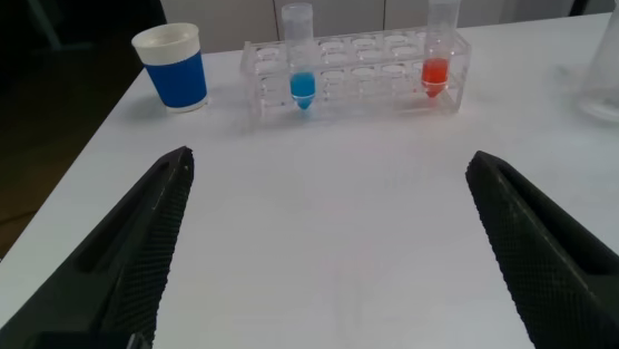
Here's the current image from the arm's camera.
depth of pixel [590, 172]: 32.3 cm
which nearer pixel [243, 35] or pixel [128, 221]: pixel [128, 221]
range pixel [590, 172] to pixel [128, 221]: 37.7 cm
shallower of pixel [52, 100] and pixel [5, 225]: pixel [5, 225]
